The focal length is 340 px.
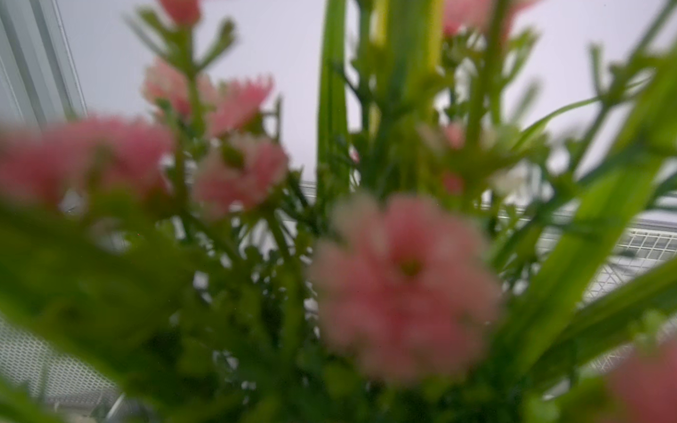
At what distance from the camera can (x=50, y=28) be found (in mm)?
379

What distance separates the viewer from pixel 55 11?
37.4 centimetres

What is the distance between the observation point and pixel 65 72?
1.302ft

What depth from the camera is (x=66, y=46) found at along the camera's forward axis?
387mm
